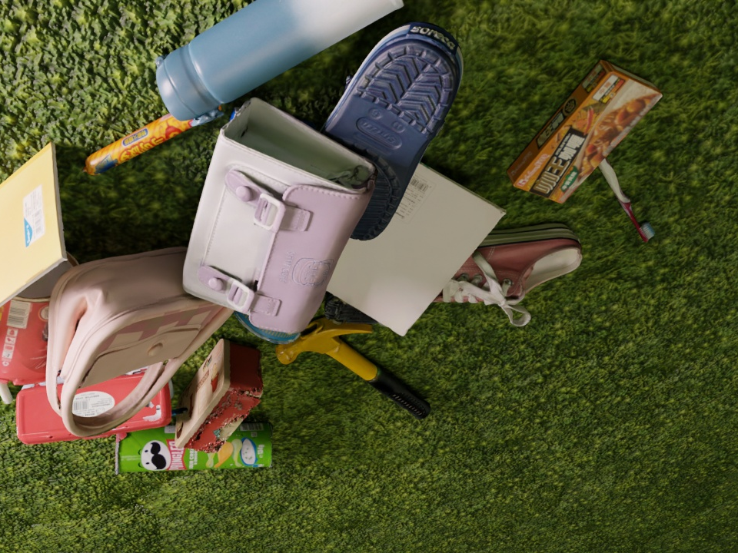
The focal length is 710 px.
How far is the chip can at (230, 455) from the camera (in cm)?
107.4
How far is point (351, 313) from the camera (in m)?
0.89
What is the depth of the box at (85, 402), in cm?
96.9
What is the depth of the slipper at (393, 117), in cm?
67.1
